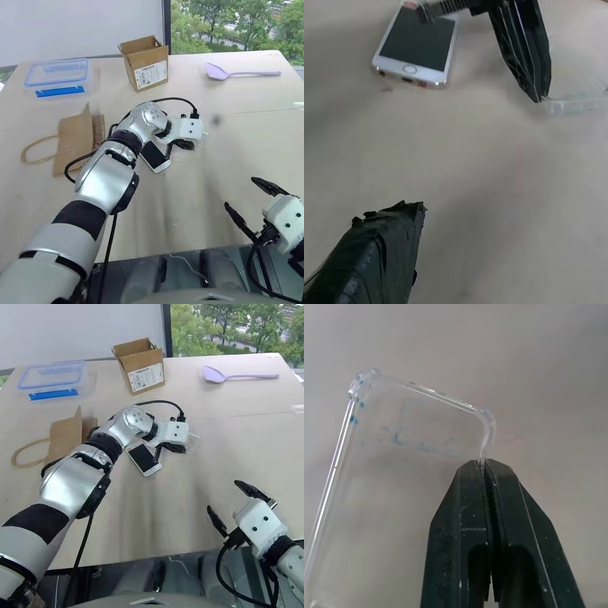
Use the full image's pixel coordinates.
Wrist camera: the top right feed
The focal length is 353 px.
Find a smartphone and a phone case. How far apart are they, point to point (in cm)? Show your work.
Smartphone: pixel (416, 42), depth: about 27.3 cm
Phone case: pixel (582, 100), depth: about 28.4 cm
Offset across the image: about 13.9 cm
Depth offset = 28.4 - 27.3 = 1.1 cm
Distance = sqrt(offset across the image^2 + depth offset^2) = sqrt(13.9^2 + 1.1^2) = 13.9 cm
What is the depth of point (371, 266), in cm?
6.7
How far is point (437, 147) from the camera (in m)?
0.219
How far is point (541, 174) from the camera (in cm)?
22.6
